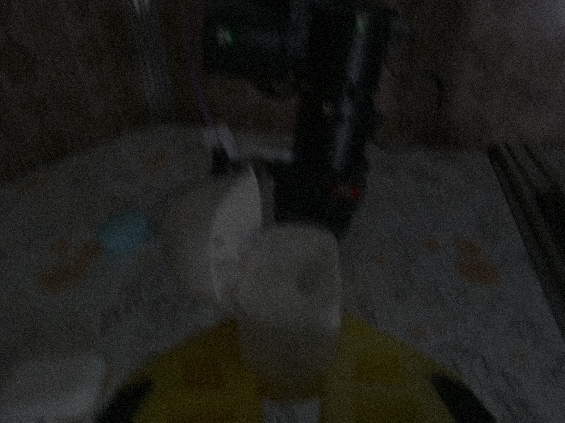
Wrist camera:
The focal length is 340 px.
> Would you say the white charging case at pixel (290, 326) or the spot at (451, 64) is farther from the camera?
That's the spot at (451, 64).
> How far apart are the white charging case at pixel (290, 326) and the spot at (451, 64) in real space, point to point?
66.6 centimetres
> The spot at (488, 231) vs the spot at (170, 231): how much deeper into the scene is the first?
Close to 31.3 centimetres.
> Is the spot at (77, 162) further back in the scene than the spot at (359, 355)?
yep
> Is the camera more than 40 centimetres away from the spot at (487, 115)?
yep
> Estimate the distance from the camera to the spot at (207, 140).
Close to 27.2 centimetres.
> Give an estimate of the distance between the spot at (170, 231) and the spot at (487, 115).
Approximately 69.1 centimetres.
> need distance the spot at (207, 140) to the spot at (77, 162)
Best guess: 44.0 centimetres.
